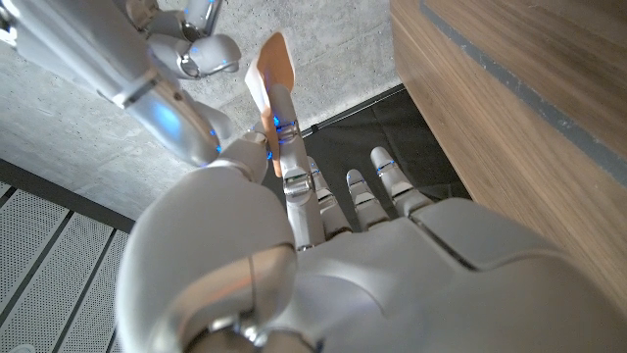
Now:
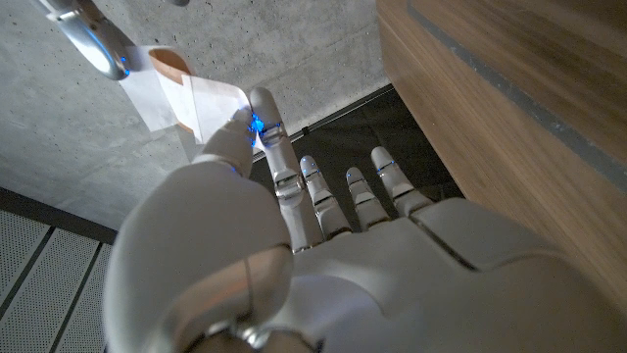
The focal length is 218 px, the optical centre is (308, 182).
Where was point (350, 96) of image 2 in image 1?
[360, 95]
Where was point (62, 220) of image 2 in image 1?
[80, 205]
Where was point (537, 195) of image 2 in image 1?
[543, 194]
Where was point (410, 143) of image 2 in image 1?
[419, 143]
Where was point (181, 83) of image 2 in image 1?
moved
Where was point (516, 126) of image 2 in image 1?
[524, 124]
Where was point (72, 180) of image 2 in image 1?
[90, 167]
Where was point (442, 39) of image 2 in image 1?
[453, 37]
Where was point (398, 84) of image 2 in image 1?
[409, 84]
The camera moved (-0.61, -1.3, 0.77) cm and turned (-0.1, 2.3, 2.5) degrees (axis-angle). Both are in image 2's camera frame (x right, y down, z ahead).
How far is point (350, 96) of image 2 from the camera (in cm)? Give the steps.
Match in image 1: (360, 95)
Lens distortion: small, but non-square pixels can throw off triangulation
Estimated depth ≈ 78.9 cm
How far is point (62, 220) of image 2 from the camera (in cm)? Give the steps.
Match in image 1: (80, 205)
Lens distortion: small
With the camera's turn undone = (80, 205) rotated by (0.1, -2.3, -2.5) degrees = (62, 216)
Disparity in y = 216 - 220 = -4 px, too small to triangulate
Estimated depth ≈ 100.4 cm
